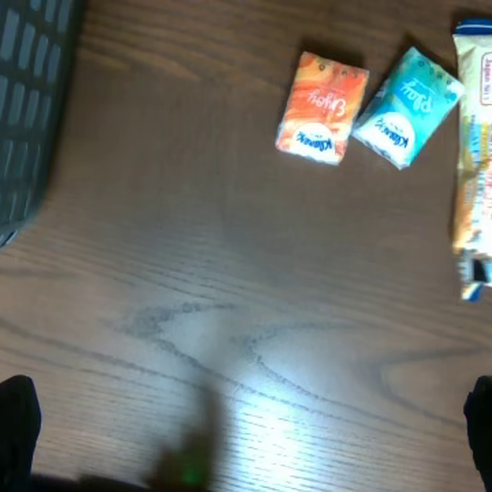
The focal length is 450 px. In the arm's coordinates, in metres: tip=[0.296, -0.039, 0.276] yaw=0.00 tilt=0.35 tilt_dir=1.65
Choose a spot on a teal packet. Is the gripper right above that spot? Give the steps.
Teal packet: at (418, 94)
Going straight down, the gripper lands at: (256, 250)
Error right in the image ≈ 0.118 m
Error up in the image ≈ 0.122 m
Image right, in the arm's axes = (cos(yaw), sin(yaw)) = (cos(0.00), sin(0.00)) = (1.000, 0.000)
Image up, in the arm's axes = (-sin(yaw), cos(yaw)) = (0.000, 1.000)
Move = error right × image right + error up × image up = 0.118 × (1.000, 0.000) + 0.122 × (0.000, 1.000) = (0.118, 0.122) m
Target = tip + move = (0.296, -0.039) + (0.118, 0.122) = (0.414, 0.083) m
Length of the move = √(0.118² + 0.122²) = 0.170 m
Lined up (within 0.02 m)? 0.170 ≥ 0.02, so no
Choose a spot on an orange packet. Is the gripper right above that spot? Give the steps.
Orange packet: at (328, 89)
Going straight down, the gripper lands at: (256, 250)
Error right in the image ≈ 0.052 m
Error up in the image ≈ 0.126 m
Image right, in the arm's axes = (cos(yaw), sin(yaw)) = (cos(0.00), sin(0.00)) = (1.000, 0.000)
Image up, in the arm's axes = (-sin(yaw), cos(yaw)) = (0.000, 1.000)
Move = error right × image right + error up × image up = 0.052 × (1.000, 0.000) + 0.126 × (0.000, 1.000) = (0.052, 0.126) m
Target = tip + move = (0.296, -0.039) + (0.052, 0.126) = (0.348, 0.087) m
Length of the move = √(0.052² + 0.126²) = 0.136 m
Lined up (within 0.02 m)? 0.136 ≥ 0.02, so no
